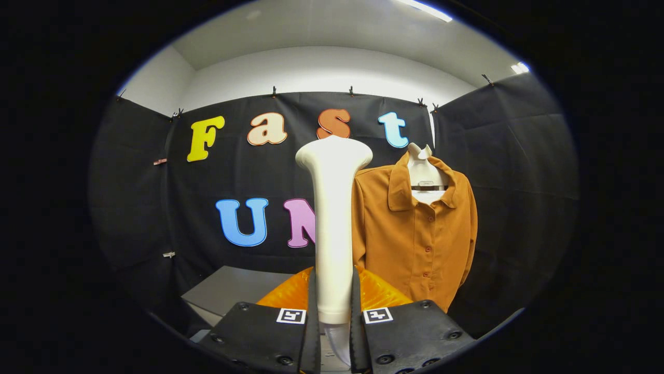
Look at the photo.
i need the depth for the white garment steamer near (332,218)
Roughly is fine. 13 centimetres
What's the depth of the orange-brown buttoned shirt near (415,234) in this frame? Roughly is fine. 40 centimetres
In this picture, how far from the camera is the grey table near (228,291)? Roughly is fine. 38 centimetres
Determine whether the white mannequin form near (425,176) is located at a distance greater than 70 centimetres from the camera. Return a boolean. false
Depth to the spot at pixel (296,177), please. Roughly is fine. 92 centimetres
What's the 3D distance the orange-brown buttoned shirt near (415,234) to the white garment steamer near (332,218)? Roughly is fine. 36 centimetres
